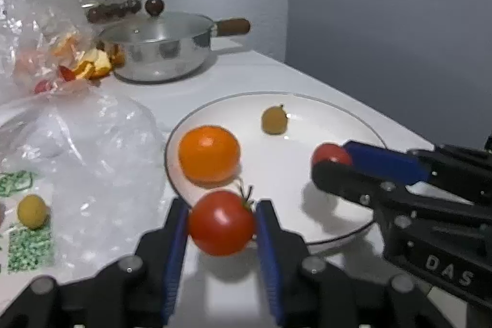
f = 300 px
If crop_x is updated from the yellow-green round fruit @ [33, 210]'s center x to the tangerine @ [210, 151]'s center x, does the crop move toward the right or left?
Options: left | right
right
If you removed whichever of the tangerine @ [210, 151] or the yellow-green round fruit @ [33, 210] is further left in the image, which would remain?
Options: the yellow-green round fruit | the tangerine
the tangerine
